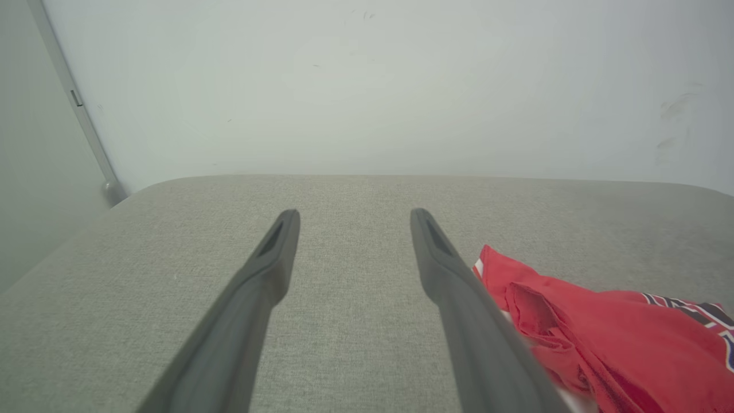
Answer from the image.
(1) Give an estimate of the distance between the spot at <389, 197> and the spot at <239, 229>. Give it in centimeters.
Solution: 20.7 centimeters
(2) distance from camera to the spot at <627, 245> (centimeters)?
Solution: 31.9 centimeters
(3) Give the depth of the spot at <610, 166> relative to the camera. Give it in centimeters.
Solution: 69.7 centimeters
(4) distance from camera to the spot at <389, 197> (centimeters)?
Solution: 41.8 centimeters
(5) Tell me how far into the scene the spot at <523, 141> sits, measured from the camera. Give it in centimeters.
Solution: 67.1 centimeters
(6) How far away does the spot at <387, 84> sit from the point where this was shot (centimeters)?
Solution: 60.9 centimeters
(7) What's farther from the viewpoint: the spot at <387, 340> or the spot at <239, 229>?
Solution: The spot at <239, 229>
